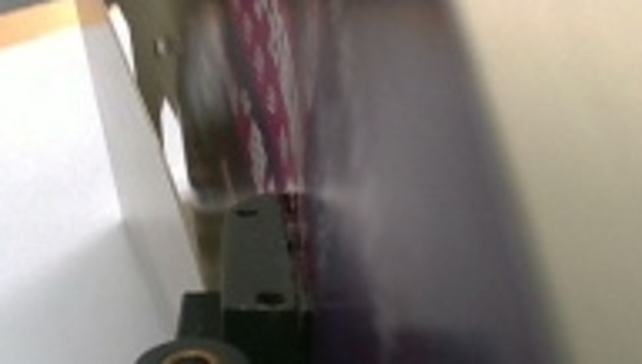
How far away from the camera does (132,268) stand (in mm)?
315

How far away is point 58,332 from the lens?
0.295 m

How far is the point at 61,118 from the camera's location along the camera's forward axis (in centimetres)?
36.0

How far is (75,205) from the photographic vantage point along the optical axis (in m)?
0.331

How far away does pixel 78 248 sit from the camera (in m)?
0.318

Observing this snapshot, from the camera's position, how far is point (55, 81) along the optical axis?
374 millimetres

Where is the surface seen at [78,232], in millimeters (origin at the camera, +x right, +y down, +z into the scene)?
(-110, 23, 324)

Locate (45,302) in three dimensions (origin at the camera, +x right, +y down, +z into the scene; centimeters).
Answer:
(-11.9, 5.2, 30.2)

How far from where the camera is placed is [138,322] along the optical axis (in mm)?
301

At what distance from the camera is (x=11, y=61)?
0.380 meters

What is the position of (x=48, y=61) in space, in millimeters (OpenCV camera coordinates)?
(-143, -63, 382)

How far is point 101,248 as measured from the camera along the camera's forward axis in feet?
1.049
